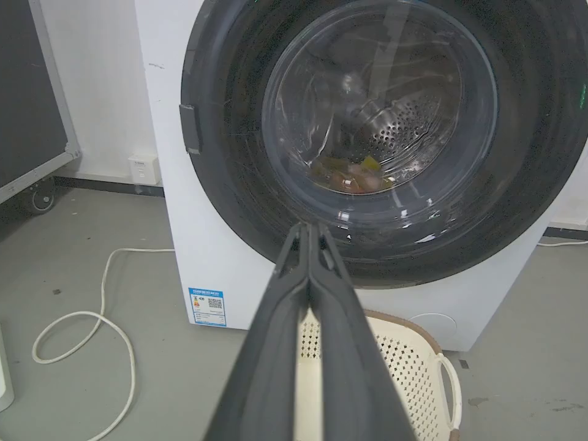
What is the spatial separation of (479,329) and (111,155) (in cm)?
124.4

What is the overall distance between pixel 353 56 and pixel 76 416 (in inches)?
29.22

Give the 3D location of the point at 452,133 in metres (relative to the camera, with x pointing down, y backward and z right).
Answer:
(-0.125, -0.410, 0.227)

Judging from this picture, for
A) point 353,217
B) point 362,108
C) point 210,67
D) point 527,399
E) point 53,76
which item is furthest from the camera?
point 53,76

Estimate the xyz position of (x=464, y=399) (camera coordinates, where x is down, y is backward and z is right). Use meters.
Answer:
(0.362, -0.579, 0.342)

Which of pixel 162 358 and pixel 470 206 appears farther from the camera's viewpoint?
pixel 162 358

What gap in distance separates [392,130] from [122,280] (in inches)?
30.14

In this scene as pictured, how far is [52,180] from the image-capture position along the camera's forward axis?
1.079 metres

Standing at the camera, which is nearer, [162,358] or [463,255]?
[463,255]

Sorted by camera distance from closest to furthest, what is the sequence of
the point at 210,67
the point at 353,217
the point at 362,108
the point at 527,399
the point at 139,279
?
the point at 210,67
the point at 362,108
the point at 353,217
the point at 527,399
the point at 139,279

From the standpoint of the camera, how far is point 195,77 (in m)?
0.359

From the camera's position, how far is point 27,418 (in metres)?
0.530

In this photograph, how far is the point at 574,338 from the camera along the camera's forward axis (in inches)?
27.30

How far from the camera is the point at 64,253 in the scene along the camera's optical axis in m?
0.890

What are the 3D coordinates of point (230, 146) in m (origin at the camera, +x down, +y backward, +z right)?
(-0.099, -0.408, -0.086)

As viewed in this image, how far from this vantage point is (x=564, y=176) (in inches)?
13.45

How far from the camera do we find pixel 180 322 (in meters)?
0.707

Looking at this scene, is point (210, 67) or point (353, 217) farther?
point (353, 217)

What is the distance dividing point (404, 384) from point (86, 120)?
1.229m

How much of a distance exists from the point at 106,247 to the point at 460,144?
96.5 centimetres

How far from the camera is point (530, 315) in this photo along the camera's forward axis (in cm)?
75.3

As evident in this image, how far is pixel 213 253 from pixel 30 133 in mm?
795

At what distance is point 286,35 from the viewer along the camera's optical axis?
34.9 centimetres
